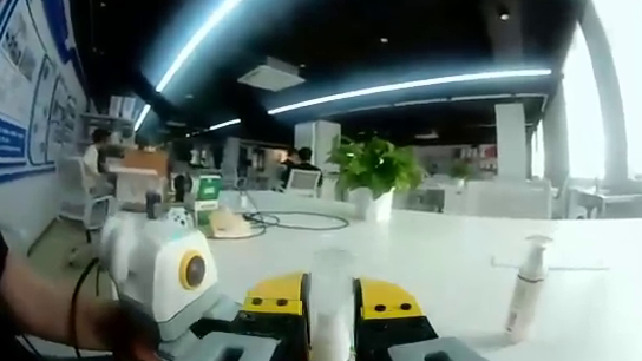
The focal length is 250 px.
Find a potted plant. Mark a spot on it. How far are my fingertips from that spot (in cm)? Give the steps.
Where the fingertips would meet: pixel (362, 260), depth ≈ 12.8 cm
Potted plant: pixel (375, 168), depth ≈ 85.7 cm
Forward = object depth - fingertip depth = 85.7 - 12.8 = 72.9 cm
Right of the fingertips ≈ 10.7 cm
Down from the fingertips ≈ -2.0 cm
Distance = √(forward² + right² + down²) = √(72.9² + 10.7² + (-2.0)²) = 73.7 cm
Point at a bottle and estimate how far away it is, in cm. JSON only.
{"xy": [531, 279], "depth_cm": 17.6}
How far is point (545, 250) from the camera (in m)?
0.178
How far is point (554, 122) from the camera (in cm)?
322.7
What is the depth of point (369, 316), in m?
0.073
